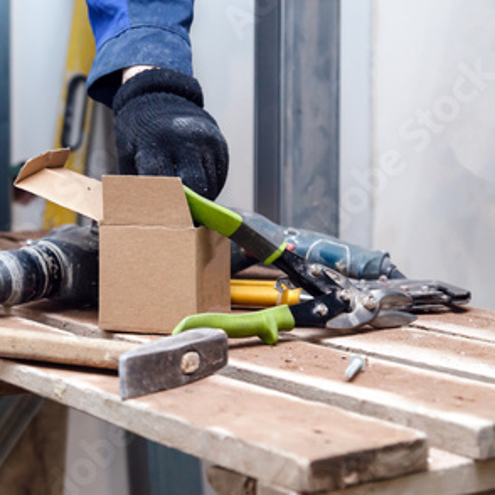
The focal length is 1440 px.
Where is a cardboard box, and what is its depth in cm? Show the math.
Pixel: (140, 244)
Edge pixels: (44, 154), (228, 310)
Apparent size = sqrt((228 - 44)**2 + (310 - 154)**2) = 241 px
Physical size ~ 21.9 cm
Depth = focal length * physical size / apparent size = 1440 * 21.9 / 241 = 130.9 cm
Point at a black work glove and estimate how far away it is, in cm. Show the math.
Pixel: (169, 132)
Edge pixels: (125, 83), (221, 189)
Apparent size = sqrt((221 - 125)**2 + (189 - 83)**2) = 143 px
Physical size ~ 13.9 cm
Depth = focal length * physical size / apparent size = 1440 * 13.9 / 143 = 140.0 cm
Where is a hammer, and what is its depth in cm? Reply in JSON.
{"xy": [86, 352], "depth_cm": 118.4}
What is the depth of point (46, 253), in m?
1.421
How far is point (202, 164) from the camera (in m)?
1.398
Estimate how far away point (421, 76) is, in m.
2.009
